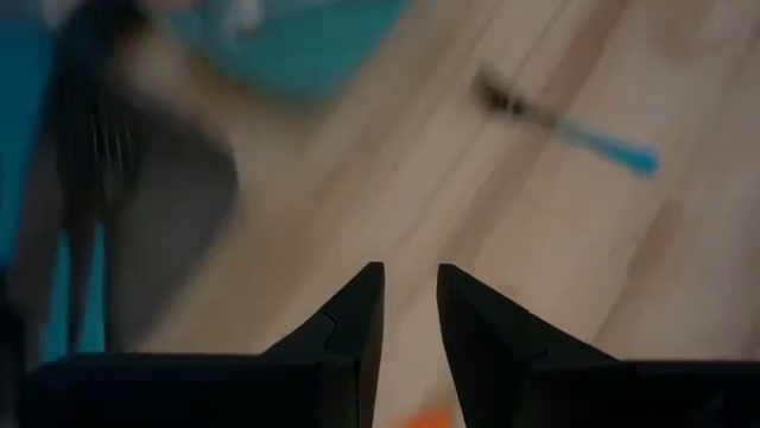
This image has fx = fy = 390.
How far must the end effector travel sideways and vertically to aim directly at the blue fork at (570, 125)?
Right 5.4 inches and up 0.8 inches.
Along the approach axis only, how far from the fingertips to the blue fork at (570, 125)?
8.3 inches.
